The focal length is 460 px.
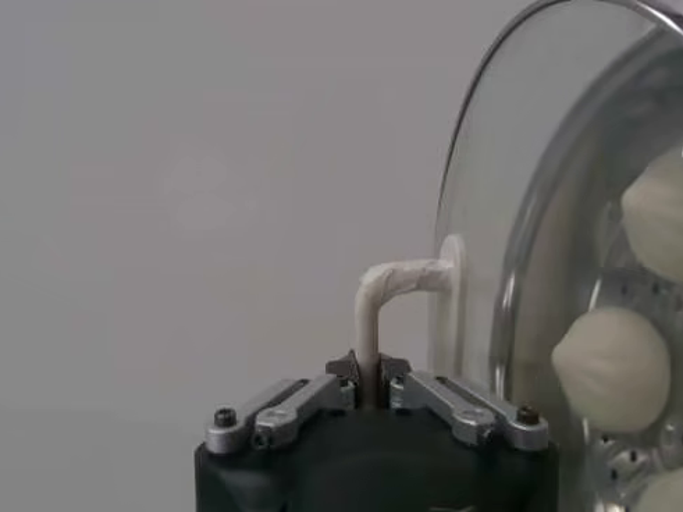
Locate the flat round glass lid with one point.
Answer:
(545, 167)

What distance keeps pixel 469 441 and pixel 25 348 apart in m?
0.531

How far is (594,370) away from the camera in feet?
0.882

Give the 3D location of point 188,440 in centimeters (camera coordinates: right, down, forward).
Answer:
(-17.3, 20.8, 51.4)

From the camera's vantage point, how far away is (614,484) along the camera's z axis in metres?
0.285

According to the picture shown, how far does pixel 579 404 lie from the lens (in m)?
0.280

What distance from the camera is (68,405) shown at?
1.656 ft

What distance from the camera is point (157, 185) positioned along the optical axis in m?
0.516

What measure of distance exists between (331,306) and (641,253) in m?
0.331

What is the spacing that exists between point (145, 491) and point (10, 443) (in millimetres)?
159

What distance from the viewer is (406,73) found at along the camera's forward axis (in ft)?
1.767

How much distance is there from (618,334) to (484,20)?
0.428m

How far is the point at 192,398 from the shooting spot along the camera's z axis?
20.22 inches

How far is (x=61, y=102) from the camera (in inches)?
20.47

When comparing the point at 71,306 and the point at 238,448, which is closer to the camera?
the point at 238,448

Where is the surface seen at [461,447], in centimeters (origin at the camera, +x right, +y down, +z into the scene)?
(4.0, 6.4, 15.3)

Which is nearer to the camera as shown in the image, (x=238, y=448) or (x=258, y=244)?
(x=238, y=448)
